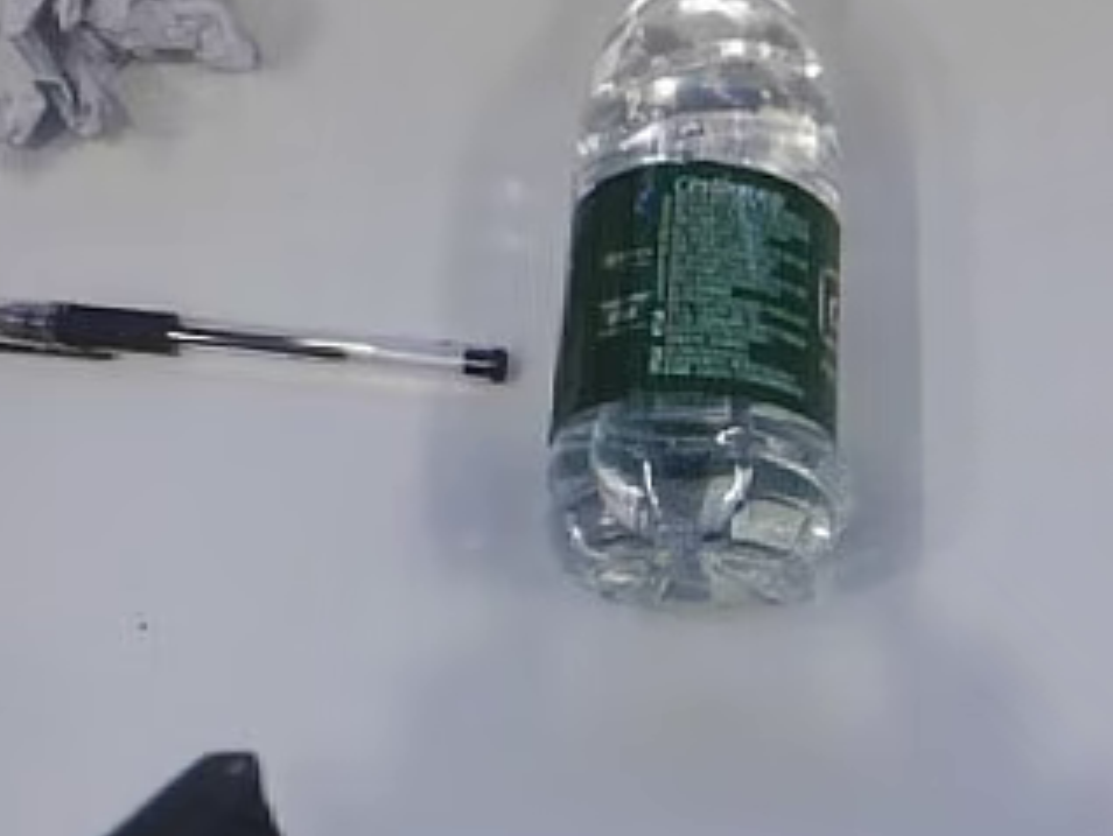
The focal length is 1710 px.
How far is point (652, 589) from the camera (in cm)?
36.2
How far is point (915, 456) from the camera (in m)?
0.387
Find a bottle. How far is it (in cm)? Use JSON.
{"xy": [701, 487], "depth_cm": 33.4}
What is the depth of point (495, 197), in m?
0.429
